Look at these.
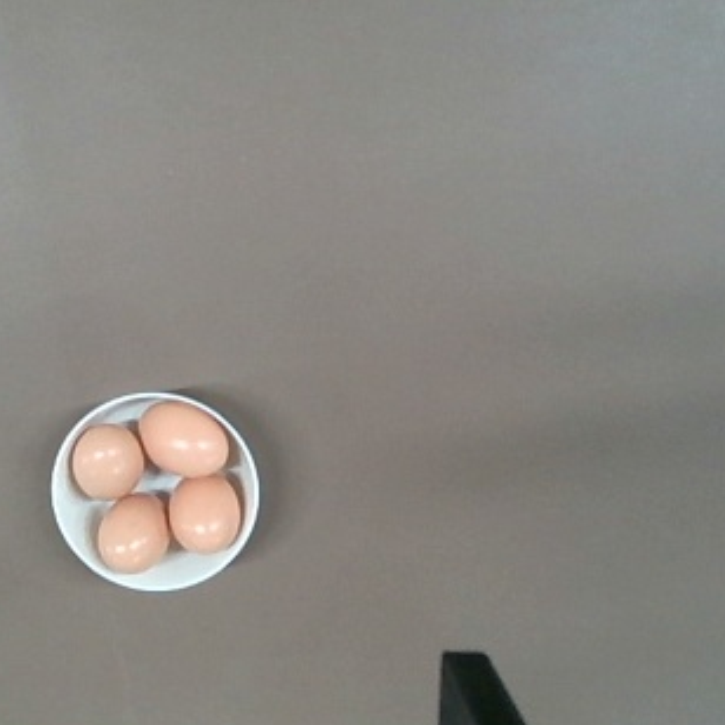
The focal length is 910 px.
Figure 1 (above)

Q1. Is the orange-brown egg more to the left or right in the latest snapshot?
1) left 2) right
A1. 1

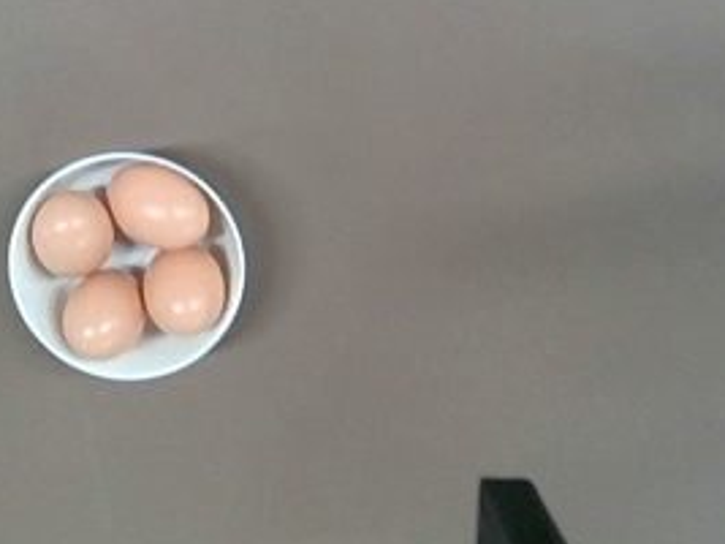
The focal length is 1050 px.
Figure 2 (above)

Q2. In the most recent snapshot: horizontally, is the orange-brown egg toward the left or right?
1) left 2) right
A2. 1

